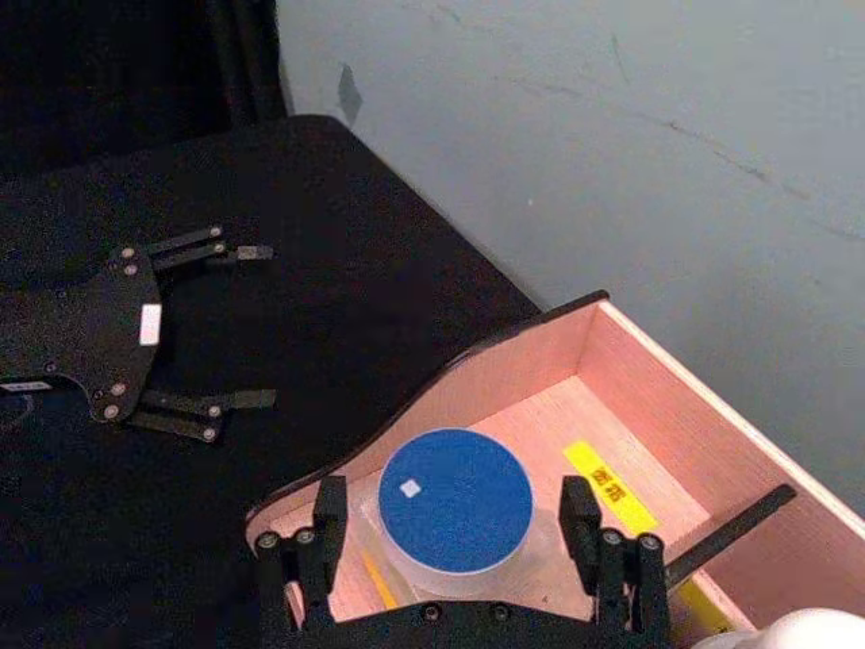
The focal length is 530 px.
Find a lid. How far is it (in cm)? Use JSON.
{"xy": [453, 499], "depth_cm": 17.7}
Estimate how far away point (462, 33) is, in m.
0.413
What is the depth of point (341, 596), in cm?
21.0
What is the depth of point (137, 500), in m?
0.321
